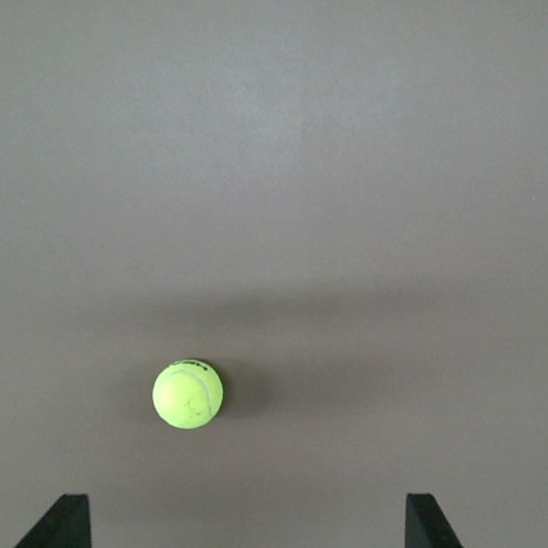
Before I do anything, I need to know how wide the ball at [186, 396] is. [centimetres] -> 6.6 centimetres
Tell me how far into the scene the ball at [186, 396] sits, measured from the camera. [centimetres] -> 48.1 centimetres
